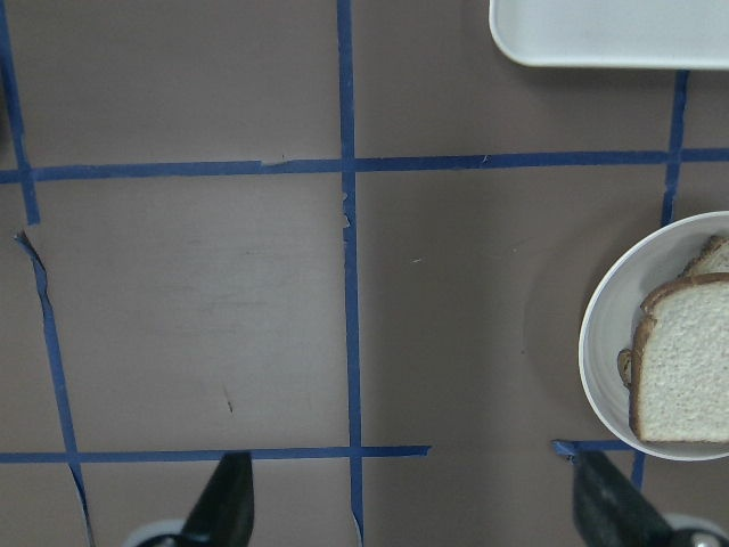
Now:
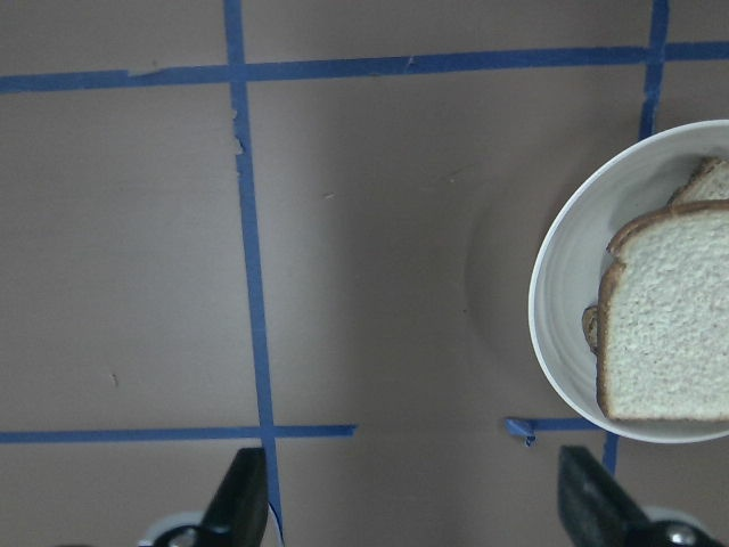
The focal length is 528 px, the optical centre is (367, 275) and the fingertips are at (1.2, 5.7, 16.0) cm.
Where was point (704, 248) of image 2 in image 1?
[717, 310]
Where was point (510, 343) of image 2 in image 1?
[559, 379]
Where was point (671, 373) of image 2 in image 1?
[691, 404]
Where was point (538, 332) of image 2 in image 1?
[585, 370]
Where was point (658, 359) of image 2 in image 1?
[681, 393]
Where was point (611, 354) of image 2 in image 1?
[643, 389]
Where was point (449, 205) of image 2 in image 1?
[512, 269]
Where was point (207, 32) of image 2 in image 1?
[326, 134]
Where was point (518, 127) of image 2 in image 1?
[568, 210]
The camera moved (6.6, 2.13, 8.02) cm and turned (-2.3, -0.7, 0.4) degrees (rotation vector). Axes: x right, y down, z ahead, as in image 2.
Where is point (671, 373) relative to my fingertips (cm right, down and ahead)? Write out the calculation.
In image 1: (691, 404)
Lens distortion: small
Without the rotation = (691, 404) rotated by (2.3, 0.7, -0.4) degrees = (698, 380)
Parallax in x = 698 - 671 = 27 px
Pixels from centre = 698 - 367 = 331 px
Depth = (focal length * move right - pixels from centre * move ahead) / parallax = (528 * 6.6 - 331 * 8.02) / 27 = (3484.8 - 2654.62) / 27 = 830.18 / 27 = 30.7 cm
Right of the camera = (x - centre x) * depth / focal length = (671 - 367) * 30.7 / 528 = 17.7 cm
Down from the camera = (y - centre y) * depth / focal length = (373 - 275) * 30.7 / 528 = 5.7 cm
From the fingertips = (right, down, depth) - fingertips = (17.7, 5.7, 30.7) - (1.2, 5.7, 16.0) = (16.5, 0.0, 14.7) cm
Between the fingers? no
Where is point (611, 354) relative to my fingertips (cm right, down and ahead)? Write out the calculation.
In image 1: (643, 389)
Lens distortion: small
Without the rotation = (643, 389) rotated by (2.3, 0.7, -0.4) degrees = (650, 366)
Parallax in x = 650 - 611 = 39 px
Pixels from centre = 650 - 367 = 283 px
Depth = (focal length * move right - pixels from centre * move ahead) / parallax = (528 * 6.6 - 283 * 8.02) / 39 = (3484.8 - 2269.66) / 39 = 1215.14 / 39 = 31.2 cm
Right of the camera = (x - centre x) * depth / focal length = (611 - 367) * 31.2 / 528 = 14.4 cm
Down from the camera = (y - centre y) * depth / focal length = (354 - 275) * 31.2 / 528 = 4.7 cm
From the fingertips = (right, down, depth) - fingertips = (14.4, 4.7, 31.2) - (1.2, 5.7, 16.0) = (13.2, -1.0, 15.2) cm
Between the fingers? no
